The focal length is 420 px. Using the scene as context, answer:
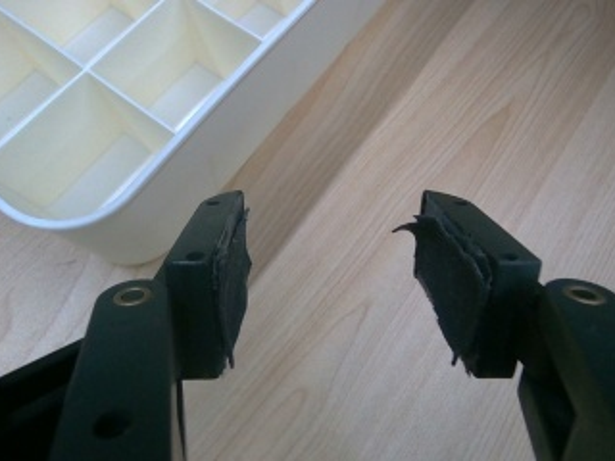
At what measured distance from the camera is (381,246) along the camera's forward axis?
20.8cm

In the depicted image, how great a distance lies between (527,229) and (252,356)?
0.506 feet

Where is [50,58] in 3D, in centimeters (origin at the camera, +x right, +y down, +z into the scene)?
(-11.6, -7.8, 18.5)

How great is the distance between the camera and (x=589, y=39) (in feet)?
0.86

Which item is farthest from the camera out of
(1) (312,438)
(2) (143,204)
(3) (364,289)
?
(3) (364,289)

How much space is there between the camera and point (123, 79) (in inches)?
7.43

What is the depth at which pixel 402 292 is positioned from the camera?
0.20 meters

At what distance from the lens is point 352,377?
0.615 feet

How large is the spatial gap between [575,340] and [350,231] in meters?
0.15

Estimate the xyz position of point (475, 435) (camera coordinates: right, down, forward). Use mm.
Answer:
(75, 91, 185)

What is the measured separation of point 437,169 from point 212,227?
165 millimetres

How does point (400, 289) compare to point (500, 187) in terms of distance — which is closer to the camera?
point (400, 289)

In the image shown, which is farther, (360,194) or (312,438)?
(360,194)

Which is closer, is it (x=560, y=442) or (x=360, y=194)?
(x=560, y=442)

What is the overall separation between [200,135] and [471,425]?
16.8 cm

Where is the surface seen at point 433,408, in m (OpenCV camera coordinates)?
(0.056, 0.080, 0.186)

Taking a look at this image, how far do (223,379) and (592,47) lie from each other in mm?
293

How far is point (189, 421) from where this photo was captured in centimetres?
17.5

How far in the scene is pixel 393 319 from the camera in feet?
0.65

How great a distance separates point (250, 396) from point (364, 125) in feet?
0.49

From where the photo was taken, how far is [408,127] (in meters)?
0.23

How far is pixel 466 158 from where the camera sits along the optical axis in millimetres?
228

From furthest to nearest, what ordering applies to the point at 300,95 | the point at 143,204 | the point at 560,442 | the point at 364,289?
1. the point at 300,95
2. the point at 364,289
3. the point at 143,204
4. the point at 560,442
